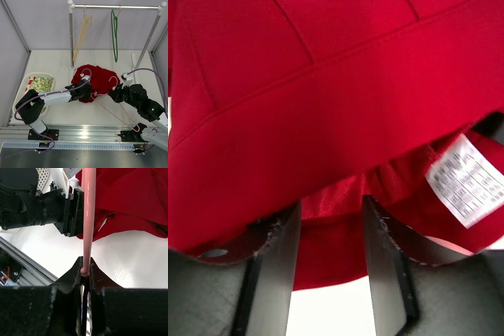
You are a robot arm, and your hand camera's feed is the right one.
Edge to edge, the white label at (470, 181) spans 3.0cm.
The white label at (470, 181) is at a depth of 10.9cm.
